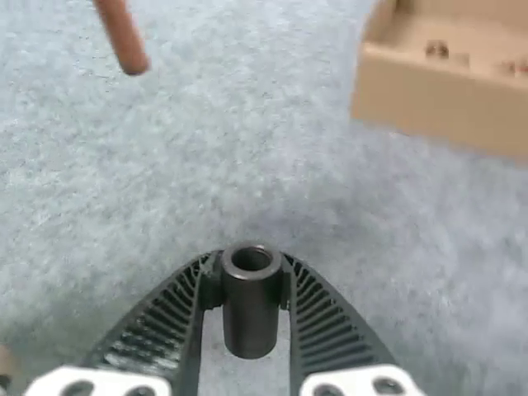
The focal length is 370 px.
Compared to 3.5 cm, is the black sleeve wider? no
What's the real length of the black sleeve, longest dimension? 4.2 cm
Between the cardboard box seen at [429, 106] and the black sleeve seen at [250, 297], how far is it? 24.1 cm
